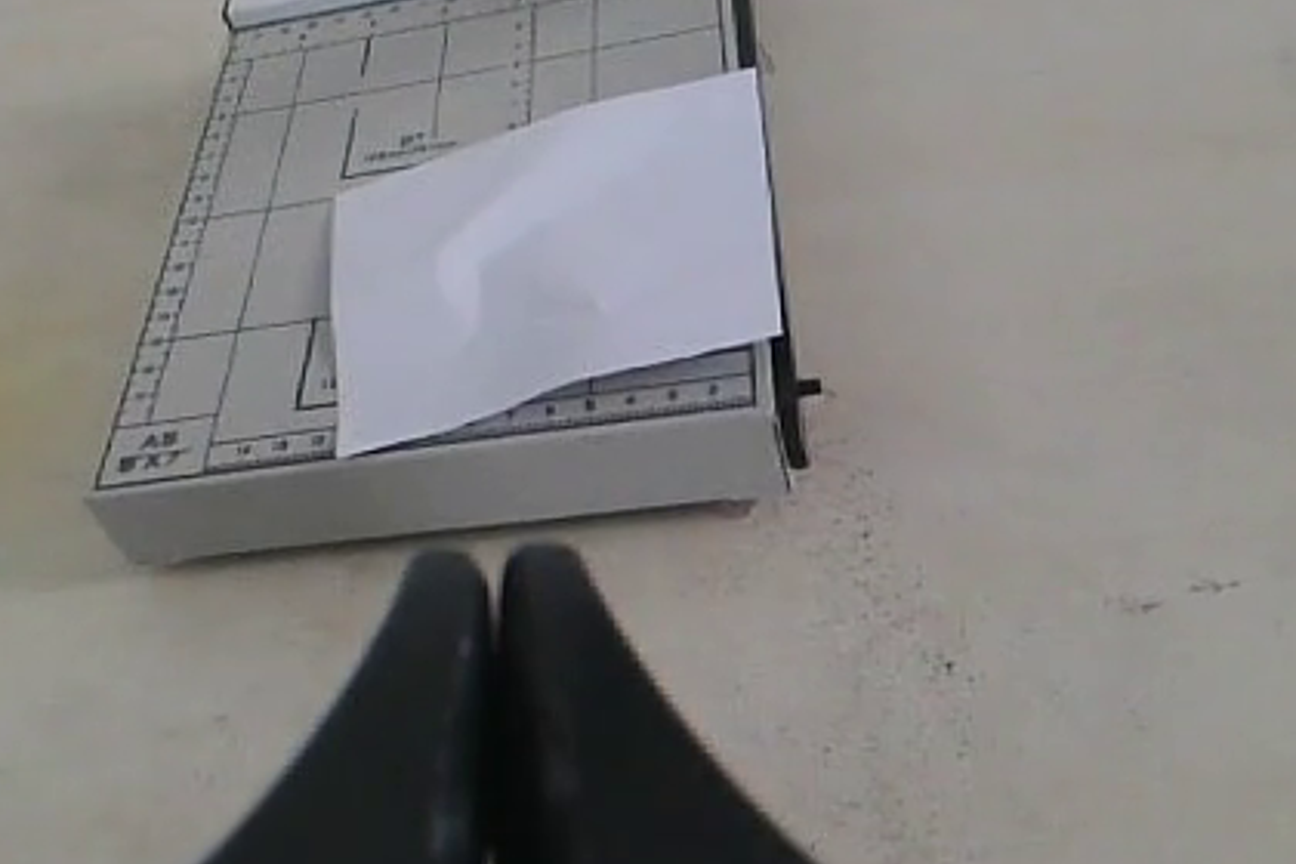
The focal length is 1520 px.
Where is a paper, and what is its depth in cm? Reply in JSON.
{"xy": [584, 245], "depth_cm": 40.2}
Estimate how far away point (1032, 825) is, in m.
0.31
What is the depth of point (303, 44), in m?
0.52
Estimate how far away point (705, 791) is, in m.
0.08
